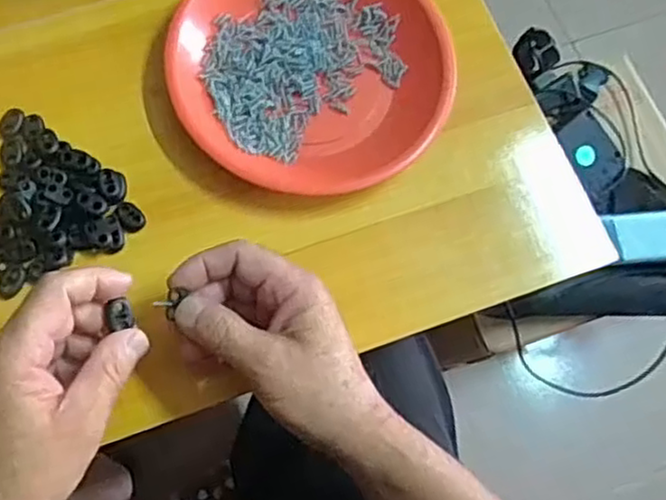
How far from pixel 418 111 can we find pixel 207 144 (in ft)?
0.476

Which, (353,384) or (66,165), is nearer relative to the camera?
(353,384)

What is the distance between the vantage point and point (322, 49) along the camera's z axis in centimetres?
48.5

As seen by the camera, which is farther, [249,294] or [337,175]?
[337,175]

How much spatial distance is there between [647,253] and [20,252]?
0.607 meters

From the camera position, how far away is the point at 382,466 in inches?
14.61

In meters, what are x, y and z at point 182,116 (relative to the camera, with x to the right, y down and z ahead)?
(-0.101, -0.089, 0.444)

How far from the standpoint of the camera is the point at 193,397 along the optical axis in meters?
0.424

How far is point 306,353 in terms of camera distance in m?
0.365

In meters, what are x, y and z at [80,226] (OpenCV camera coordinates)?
(-0.161, -0.014, 0.423)

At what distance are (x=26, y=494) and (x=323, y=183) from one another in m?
0.249

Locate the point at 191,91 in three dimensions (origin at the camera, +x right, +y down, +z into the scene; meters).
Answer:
(-0.097, -0.108, 0.454)

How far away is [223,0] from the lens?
482 millimetres

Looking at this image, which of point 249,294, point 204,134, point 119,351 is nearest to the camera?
point 119,351

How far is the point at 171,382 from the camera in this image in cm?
42.2

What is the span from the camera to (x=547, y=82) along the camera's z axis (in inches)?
31.48

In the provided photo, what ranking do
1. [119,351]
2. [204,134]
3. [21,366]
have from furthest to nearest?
1. [204,134]
2. [119,351]
3. [21,366]

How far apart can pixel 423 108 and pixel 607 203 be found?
382 mm

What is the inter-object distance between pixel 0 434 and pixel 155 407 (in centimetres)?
11.6

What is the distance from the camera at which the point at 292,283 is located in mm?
377

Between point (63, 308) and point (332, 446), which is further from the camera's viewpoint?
point (332, 446)

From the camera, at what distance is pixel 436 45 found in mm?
480

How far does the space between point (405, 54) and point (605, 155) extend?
0.361 meters
